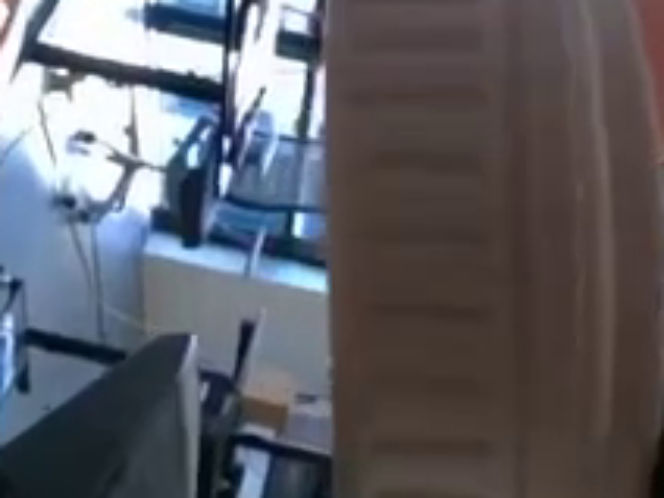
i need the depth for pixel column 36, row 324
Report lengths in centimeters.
Approximately 419 cm

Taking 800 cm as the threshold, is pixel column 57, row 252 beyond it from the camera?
No

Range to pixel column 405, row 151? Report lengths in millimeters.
Approximately 68 mm

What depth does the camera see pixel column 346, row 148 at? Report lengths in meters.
Approximately 0.07 m

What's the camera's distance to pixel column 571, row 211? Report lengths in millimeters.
Approximately 68 mm

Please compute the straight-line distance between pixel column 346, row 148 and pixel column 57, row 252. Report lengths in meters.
Approximately 4.42 m

